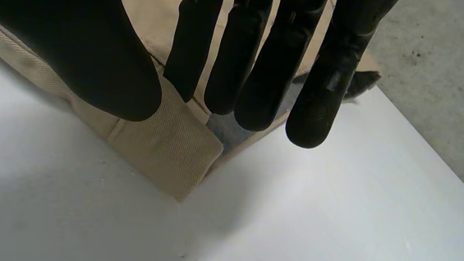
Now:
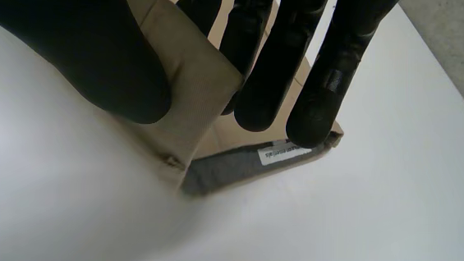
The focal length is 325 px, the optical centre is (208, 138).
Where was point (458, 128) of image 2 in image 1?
[417, 154]
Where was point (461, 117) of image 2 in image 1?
[415, 142]
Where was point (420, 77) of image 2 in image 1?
[363, 97]
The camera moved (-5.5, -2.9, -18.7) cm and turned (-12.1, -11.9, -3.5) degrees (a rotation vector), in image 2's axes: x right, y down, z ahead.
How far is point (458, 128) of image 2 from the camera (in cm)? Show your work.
Match in image 1: (417, 154)
Lens distortion: small
Without the rotation = (417, 154) rotated by (12.1, 11.9, 3.5) degrees = (532, 99)
Shift in x = 532 − 458 = 74 px
Pixels from centre = 532 − 208 = 324 px
Depth = (focal length × move right − pixels from centre × move ahead) ÷ shift = (325 × (-5.5) − 324 × (-18.7)) ÷ 74 = (-1787.5 − (-6058.8)) ÷ 74 = 4271.3 ÷ 74 = 57.7 cm
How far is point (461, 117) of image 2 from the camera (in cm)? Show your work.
Match in image 1: (415, 142)
Lens distortion: small
Without the rotation = (415, 142) rotated by (12.1, 11.9, 3.5) degrees = (533, 84)
Shift in x = 533 − 461 = 72 px
Pixels from centre = 533 − 208 = 325 px
Depth = (focal length × move right − pixels from centre × move ahead) ÷ shift = (325 × (-5.5) − 325 × (-18.7)) ÷ 72 = (-1787.5 − (-6077.5)) ÷ 72 = 4290 ÷ 72 = 59.6 cm
